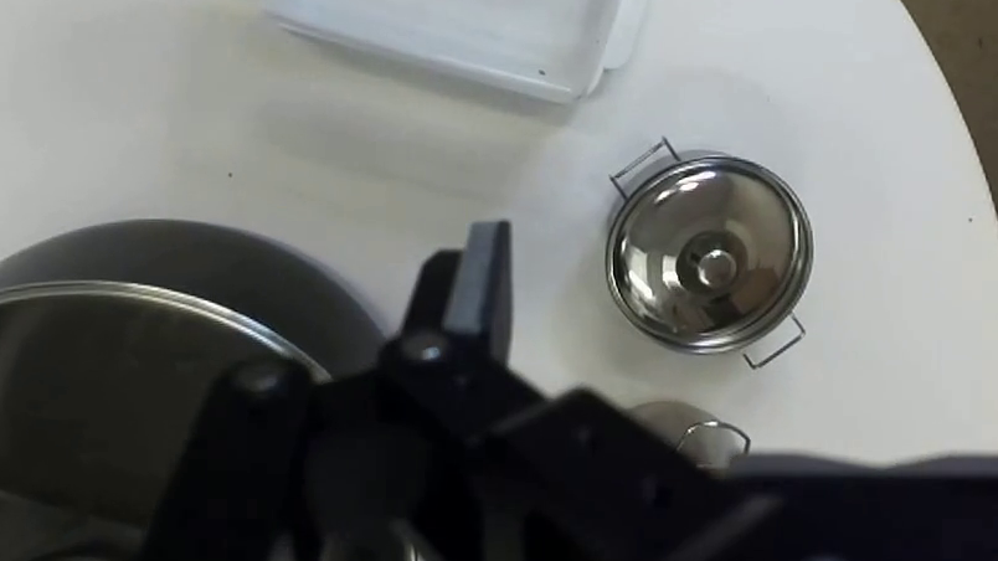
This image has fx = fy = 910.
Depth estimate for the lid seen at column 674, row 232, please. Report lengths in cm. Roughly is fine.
Roughly 44 cm.
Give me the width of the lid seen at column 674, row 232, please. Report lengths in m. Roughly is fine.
Probably around 0.10 m.
